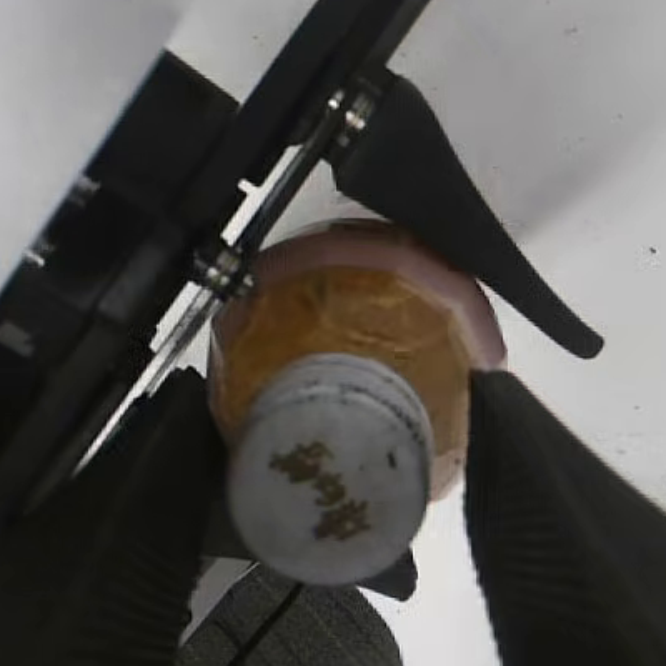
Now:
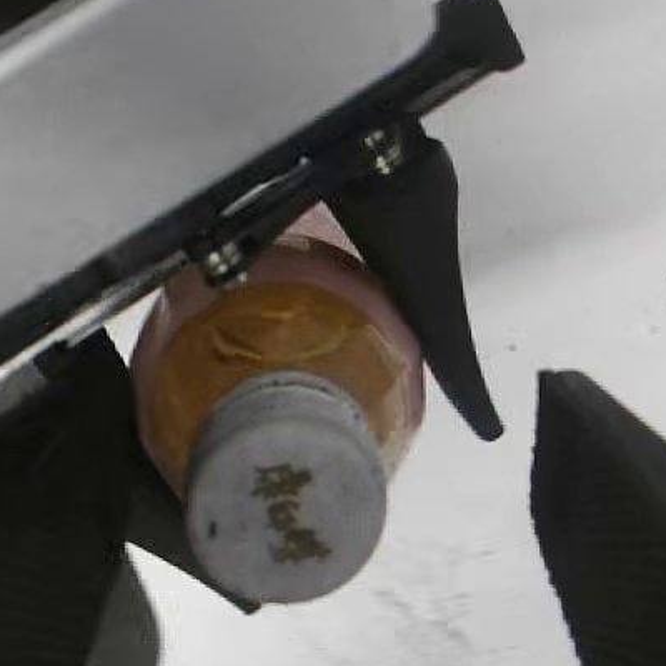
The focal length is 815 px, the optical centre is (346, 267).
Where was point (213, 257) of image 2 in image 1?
[212, 272]
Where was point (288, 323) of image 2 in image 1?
[315, 308]
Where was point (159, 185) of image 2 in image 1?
[8, 228]
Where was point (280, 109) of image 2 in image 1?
[86, 112]
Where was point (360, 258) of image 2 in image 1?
[383, 220]
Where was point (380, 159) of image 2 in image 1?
[350, 115]
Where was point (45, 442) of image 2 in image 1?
on the gripper
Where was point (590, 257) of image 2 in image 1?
out of view
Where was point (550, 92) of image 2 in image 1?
out of view
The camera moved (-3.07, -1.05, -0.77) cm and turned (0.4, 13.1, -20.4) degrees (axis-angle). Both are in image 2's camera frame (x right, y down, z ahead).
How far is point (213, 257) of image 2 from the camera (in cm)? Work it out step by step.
In image 1: (212, 272)
Lens distortion: small
Without the rotation = (212, 272) rotated by (-0.4, -13.1, 20.4) degrees = (20, 194)
Parallax in x = 20 - 213 = -193 px
Pixels from centre = 20 - 346 = -326 px
Depth = (focal length × move right - pixels from centre × move ahead) / parallax = (815 × (-3.07) - (-326) × (-0.77)) / (-193) = (-2502.05 - 251.02) / (-193) = -2753.07 / (-193) = 14.3 cm
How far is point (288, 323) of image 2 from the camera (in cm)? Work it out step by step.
In image 1: (315, 308)
Lens distortion: small
Without the rotation = (315, 308) rotated by (-0.4, -13.1, 20.4) degrees = (113, 268)
Parallax in x = 113 - 288 = -175 px
Pixels from centre = 113 - 346 = -233 px
Depth = (focal length × move right - pixels from centre × move ahead) / parallax = (815 × (-3.07) - (-233) × (-0.77)) / (-175) = (-2502.05 - 179.41) / (-175) = -2681.46 / (-175) = 15.3 cm
